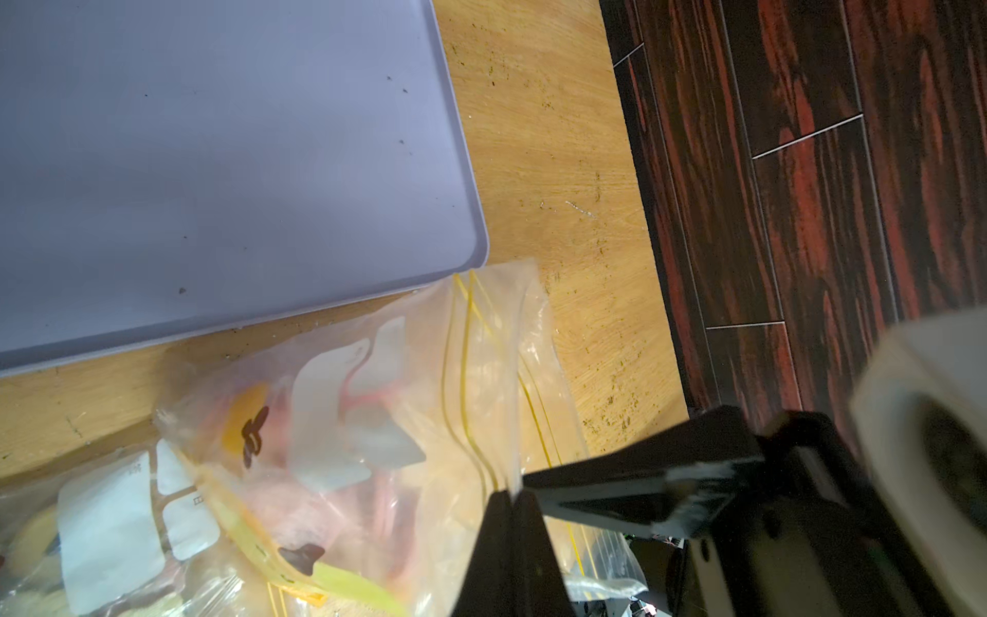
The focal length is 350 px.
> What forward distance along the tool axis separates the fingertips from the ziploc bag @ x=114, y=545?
About 1.2 inches, forward only.
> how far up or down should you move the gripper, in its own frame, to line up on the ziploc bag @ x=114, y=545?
It's 2.6 inches down in the gripper's frame.
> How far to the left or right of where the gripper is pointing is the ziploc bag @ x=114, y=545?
Probably 6.8 inches to the left.
